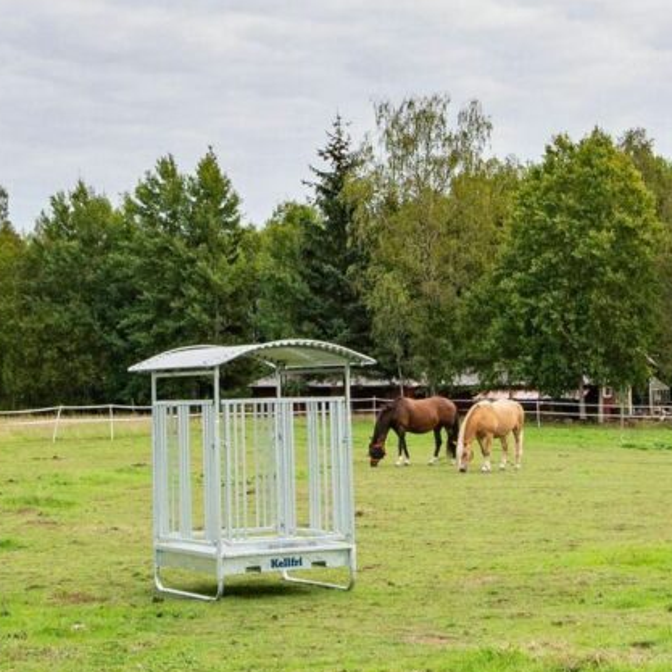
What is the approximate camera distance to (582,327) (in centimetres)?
5294

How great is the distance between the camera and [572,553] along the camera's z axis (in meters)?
14.2

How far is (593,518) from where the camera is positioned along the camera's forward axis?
18.3m

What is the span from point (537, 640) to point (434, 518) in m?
10.0

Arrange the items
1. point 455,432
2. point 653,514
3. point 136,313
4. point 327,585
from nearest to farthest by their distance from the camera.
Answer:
point 327,585
point 653,514
point 455,432
point 136,313

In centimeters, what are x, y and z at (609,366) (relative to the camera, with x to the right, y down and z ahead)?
(1088, 122, 5369)

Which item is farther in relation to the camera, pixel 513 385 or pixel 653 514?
pixel 513 385

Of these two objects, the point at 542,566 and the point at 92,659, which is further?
the point at 542,566

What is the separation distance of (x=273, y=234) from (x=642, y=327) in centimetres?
2572

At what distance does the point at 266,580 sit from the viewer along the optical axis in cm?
1353

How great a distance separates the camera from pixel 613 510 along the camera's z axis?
63.6 ft

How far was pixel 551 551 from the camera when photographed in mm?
14695

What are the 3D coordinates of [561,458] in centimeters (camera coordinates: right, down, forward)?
(547, 297, 3270)

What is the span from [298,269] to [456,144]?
910 cm

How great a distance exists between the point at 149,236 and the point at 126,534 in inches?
1986

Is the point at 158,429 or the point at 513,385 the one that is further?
the point at 513,385

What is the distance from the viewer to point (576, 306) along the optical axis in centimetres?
5313

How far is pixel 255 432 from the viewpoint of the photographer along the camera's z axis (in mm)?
12703

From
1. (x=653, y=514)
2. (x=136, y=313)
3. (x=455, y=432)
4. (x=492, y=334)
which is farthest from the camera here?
(x=136, y=313)

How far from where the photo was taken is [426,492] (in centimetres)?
2321

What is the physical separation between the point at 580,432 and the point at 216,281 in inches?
963

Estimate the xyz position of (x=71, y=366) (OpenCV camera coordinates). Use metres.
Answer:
(-13.53, 1.57, 68.03)

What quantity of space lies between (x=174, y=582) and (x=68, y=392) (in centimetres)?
5719
